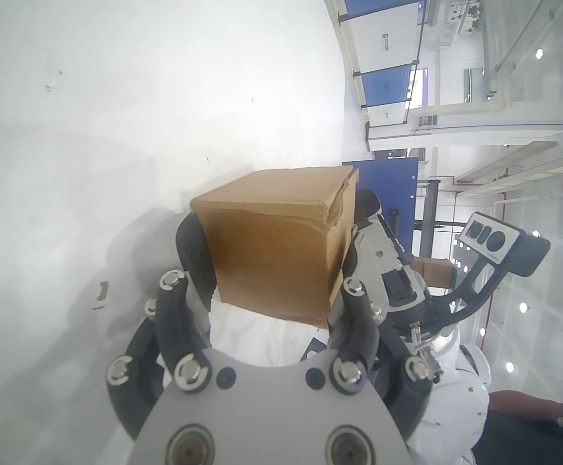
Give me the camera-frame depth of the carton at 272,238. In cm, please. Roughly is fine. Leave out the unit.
10
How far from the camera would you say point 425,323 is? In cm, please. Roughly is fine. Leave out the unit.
21
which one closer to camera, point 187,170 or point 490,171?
point 187,170
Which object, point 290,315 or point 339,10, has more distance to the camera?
point 339,10
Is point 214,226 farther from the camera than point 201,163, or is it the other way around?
point 201,163
